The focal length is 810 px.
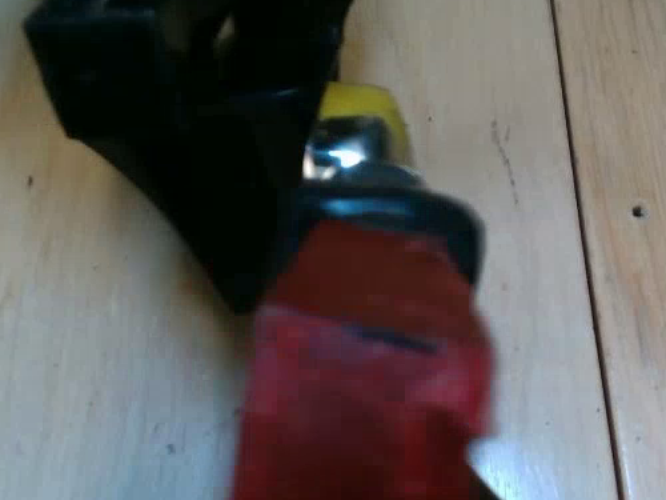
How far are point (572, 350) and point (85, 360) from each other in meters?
0.140

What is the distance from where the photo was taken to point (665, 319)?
0.738ft

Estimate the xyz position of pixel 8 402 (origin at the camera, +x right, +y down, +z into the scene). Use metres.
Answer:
(-0.095, 0.044, 0.236)

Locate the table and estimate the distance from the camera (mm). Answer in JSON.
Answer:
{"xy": [40, 372], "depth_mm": 239}

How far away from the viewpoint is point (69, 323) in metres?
0.245

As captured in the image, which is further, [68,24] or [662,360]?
[662,360]

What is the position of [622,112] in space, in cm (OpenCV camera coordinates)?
(9.0, -4.3, 25.5)

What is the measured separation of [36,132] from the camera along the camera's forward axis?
27.8 cm

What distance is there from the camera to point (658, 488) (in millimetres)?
206

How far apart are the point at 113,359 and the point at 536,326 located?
123 millimetres

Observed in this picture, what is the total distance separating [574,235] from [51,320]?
15.9 centimetres

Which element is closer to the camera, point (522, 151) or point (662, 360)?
point (662, 360)

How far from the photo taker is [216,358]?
235 mm

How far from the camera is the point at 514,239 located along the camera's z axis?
0.241m

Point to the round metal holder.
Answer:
(350,147)

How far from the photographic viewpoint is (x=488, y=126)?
0.849 ft

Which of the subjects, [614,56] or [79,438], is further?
[614,56]

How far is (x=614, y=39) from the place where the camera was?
26.7 centimetres

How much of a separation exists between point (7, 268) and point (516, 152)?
16.4 centimetres
